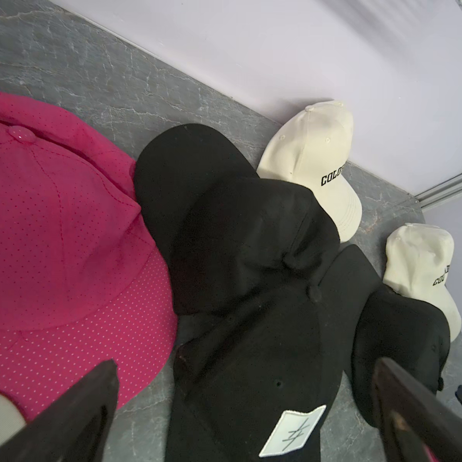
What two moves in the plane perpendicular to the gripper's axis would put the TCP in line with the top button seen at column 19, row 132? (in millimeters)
left by 162 mm, up by 61 mm
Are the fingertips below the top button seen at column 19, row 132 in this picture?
yes
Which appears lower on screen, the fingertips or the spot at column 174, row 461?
the spot at column 174, row 461
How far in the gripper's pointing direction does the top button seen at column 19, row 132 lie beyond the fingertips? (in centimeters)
13.7 cm
